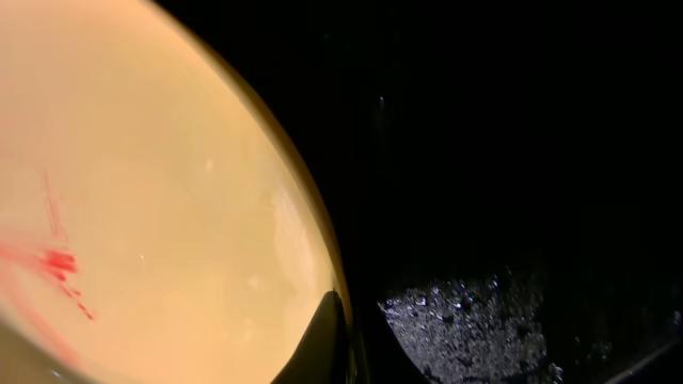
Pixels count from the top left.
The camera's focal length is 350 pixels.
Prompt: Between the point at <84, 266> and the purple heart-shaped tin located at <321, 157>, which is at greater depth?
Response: I don't see a purple heart-shaped tin.

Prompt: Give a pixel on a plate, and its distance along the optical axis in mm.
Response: <160, 192>, 98 millimetres

